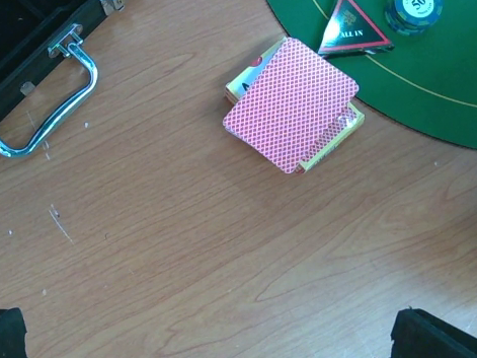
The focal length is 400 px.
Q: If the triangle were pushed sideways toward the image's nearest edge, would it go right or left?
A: right
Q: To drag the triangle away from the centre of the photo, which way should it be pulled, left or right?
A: right
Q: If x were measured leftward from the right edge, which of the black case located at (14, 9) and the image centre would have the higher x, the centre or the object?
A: the object
